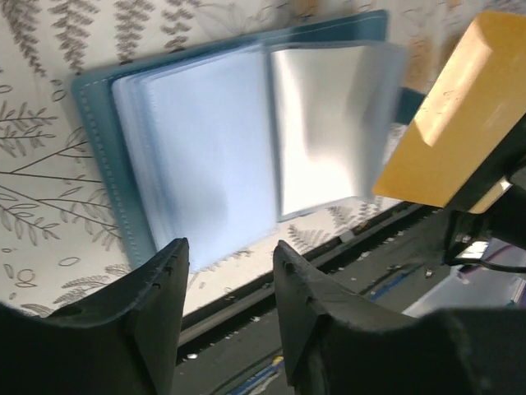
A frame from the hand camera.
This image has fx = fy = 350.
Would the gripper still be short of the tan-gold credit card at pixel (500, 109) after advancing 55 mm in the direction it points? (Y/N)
N.
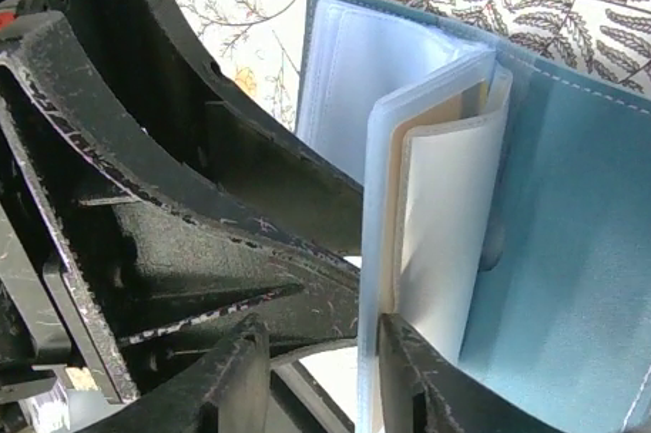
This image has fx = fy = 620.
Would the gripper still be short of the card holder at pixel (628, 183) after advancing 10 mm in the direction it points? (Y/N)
Y.
